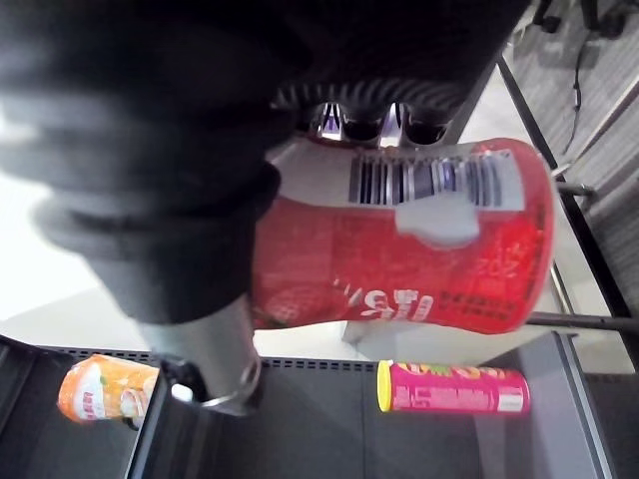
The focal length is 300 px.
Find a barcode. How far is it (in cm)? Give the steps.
Location: (384, 182)
Opposite edges: (350, 180), (520, 180)
Size in the image = 520 - 350 = 170 px
Actual size ≈ 4.3 cm
Distance from the camera = focal length × actual size / size in the image = 300 × 4.3 / 170 = 7.6 cm
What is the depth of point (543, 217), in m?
0.076
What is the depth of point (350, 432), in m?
0.590
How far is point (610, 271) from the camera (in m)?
0.762
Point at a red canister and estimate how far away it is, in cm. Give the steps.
Location: (433, 388)
Opposite edges: (377, 386), (528, 389)
Size in the image = √((528 - 377)² + (389 - 386)²) = 151 px
Actual size ≈ 23.2 cm
Distance from the camera = focal length × actual size / size in the image = 300 × 23.2 / 151 = 46.1 cm
